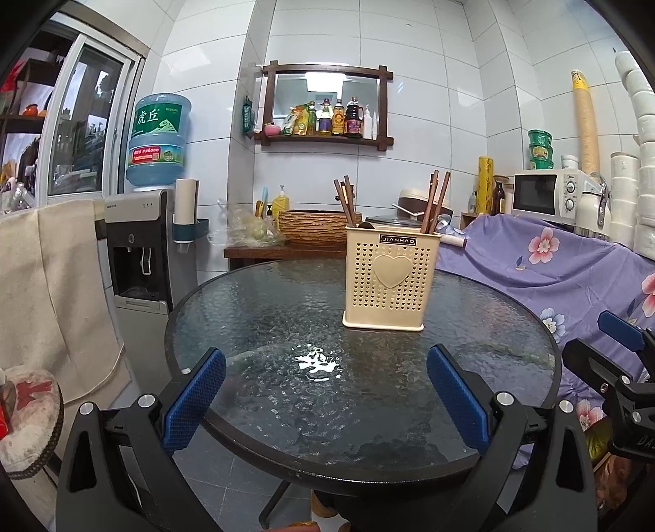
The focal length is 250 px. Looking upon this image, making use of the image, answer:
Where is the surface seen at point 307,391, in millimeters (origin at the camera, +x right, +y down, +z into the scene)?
(-21, 125, 249)

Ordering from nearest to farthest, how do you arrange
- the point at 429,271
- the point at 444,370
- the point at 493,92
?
the point at 444,370 < the point at 429,271 < the point at 493,92

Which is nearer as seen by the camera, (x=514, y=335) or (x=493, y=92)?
(x=514, y=335)

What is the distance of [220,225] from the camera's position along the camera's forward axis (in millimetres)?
1004

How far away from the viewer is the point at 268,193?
1360 millimetres

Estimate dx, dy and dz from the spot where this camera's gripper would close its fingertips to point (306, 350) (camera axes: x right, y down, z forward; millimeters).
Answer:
(-27, 67, 198)

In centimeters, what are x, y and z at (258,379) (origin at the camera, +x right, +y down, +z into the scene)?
(-7.8, 11.9, 26.2)

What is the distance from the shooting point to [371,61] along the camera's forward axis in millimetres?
1126

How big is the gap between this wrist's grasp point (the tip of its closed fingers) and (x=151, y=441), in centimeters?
9.8

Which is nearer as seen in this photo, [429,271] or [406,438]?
[406,438]

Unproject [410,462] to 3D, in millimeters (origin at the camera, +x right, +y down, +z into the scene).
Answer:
(69, 154, 157)

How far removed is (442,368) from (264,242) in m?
1.02

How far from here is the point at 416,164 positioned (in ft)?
4.36

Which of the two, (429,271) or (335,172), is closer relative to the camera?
(429,271)

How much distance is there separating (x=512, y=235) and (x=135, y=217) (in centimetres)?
156.5

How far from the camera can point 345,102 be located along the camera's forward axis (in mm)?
1212

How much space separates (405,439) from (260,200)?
133.6 centimetres

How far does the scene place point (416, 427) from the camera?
196mm

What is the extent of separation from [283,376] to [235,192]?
1.01 m

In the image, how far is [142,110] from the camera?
0.61 meters

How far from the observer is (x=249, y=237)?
1.04m

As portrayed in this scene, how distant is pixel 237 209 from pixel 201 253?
0.854ft

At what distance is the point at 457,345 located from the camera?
339 millimetres

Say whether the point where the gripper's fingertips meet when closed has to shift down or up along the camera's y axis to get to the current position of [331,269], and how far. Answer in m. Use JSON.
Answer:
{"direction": "up", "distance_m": 0.053}

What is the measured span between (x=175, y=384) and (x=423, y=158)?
5.188ft

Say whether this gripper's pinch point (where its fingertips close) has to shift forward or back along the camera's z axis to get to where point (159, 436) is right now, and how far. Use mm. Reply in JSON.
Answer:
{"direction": "back", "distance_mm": 78}

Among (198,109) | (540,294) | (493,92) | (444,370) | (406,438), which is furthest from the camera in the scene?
(493,92)
